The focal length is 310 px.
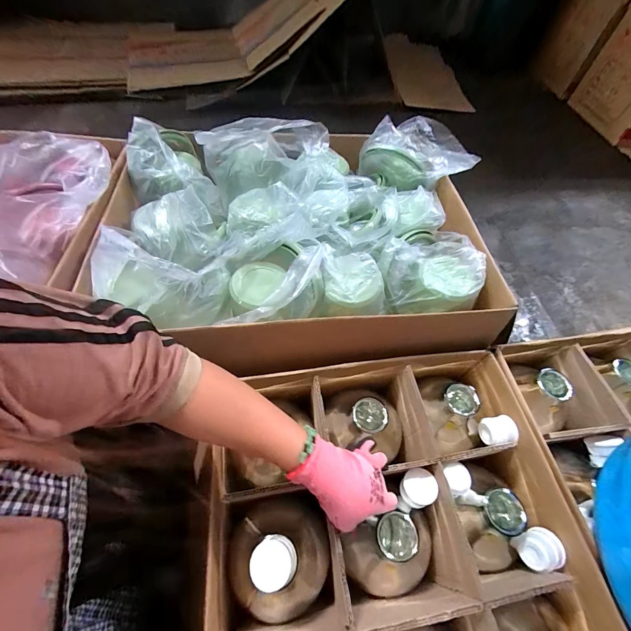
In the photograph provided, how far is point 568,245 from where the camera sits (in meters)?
1.183

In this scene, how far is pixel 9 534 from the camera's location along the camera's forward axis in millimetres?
203

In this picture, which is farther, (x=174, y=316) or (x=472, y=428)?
(x=472, y=428)

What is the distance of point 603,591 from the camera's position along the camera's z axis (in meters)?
0.379

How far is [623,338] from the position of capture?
0.561 m

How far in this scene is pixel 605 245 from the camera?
3.875 ft

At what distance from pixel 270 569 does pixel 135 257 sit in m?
0.411

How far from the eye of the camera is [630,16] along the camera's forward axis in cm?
154.9

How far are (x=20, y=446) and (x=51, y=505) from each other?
63 millimetres

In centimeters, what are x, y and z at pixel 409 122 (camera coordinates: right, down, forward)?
(20.6, -42.4, 68.9)

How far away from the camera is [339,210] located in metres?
0.546

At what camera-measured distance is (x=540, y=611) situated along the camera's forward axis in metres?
0.397

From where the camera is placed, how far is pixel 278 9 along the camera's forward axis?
1.544m

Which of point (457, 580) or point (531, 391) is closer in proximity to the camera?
point (457, 580)

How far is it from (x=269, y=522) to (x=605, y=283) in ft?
4.340

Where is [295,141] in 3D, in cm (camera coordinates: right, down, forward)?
(-4.3, -38.2, 69.0)

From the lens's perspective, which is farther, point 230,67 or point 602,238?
point 230,67

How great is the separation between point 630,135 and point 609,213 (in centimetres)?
68.0

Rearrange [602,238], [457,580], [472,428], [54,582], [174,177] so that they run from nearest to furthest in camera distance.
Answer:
[54,582] → [457,580] → [472,428] → [174,177] → [602,238]

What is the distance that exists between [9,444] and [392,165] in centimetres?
71.7

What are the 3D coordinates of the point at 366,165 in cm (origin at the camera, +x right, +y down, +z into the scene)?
(11.7, -34.4, 71.8)

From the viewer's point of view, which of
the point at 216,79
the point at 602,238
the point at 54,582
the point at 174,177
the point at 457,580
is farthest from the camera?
the point at 216,79

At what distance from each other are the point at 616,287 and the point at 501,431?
102.7 cm
